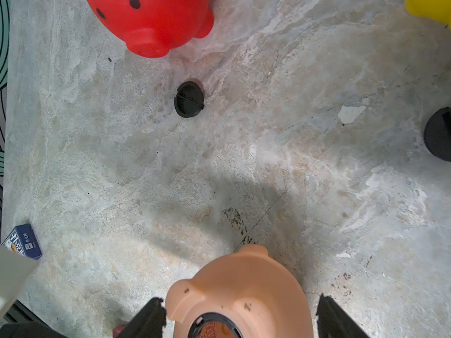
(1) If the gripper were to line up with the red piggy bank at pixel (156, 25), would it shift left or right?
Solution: left
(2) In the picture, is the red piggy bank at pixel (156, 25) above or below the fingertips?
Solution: above
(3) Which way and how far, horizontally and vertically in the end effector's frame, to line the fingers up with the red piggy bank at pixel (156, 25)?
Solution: left by 6.5 cm, then up by 11.9 cm
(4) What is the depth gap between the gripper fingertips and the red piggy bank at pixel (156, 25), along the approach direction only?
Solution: around 14.6 cm
